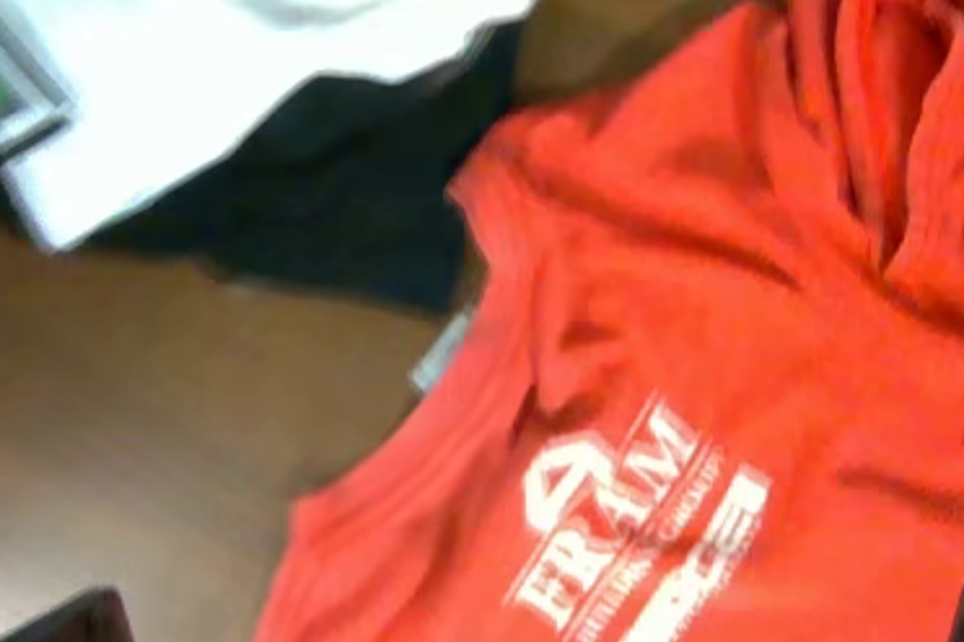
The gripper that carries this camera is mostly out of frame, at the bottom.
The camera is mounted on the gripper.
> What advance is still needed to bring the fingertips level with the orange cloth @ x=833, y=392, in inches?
8.9 in.
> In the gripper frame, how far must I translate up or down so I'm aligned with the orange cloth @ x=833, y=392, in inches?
Down by 3.9 in.
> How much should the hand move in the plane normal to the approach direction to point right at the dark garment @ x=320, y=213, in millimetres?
Left by 89 mm and down by 29 mm.
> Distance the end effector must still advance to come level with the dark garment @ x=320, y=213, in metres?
0.241 m.
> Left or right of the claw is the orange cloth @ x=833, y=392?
Right.
